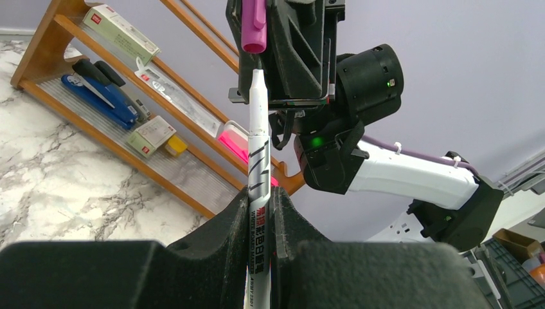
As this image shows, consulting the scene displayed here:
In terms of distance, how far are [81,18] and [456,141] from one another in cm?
82.8

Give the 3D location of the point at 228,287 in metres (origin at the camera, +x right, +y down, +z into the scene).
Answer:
(-0.012, 0.033, 0.070)

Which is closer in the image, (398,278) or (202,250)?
(398,278)

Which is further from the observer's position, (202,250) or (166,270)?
(202,250)

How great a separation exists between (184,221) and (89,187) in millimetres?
177

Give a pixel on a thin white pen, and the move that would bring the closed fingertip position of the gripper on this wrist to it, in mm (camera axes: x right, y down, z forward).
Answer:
[256, 154], offset (-1, -20, -25)

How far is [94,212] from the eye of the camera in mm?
426

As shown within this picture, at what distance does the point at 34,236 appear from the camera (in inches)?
13.86

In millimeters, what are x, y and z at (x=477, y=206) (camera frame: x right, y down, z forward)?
(268, 64, 367)

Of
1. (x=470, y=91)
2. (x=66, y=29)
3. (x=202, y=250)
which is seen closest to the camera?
(x=202, y=250)

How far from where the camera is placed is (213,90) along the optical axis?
28.01 inches

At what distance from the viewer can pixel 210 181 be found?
694mm

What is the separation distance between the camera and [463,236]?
1.299 feet

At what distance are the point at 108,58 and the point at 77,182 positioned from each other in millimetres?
203

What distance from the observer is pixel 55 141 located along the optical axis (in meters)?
0.457

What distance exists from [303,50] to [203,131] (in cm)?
36.6

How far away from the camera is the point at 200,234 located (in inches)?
3.25

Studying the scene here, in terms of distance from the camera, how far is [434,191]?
1.205 feet
